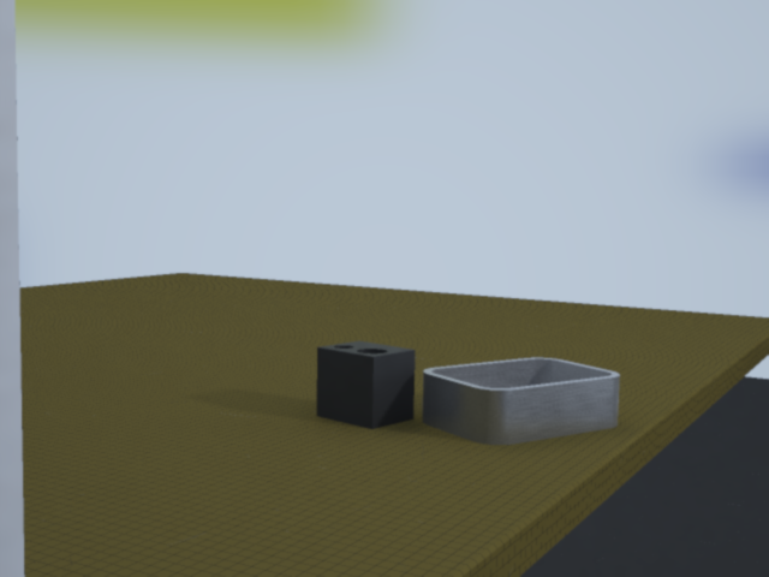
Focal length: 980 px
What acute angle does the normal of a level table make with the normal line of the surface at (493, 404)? 90°.
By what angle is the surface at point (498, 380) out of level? 90°.
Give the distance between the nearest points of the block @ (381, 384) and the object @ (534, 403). 0.3 in.
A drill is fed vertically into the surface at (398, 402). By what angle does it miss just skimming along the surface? 0°.
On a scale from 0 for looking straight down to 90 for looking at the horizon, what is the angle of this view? 84°.
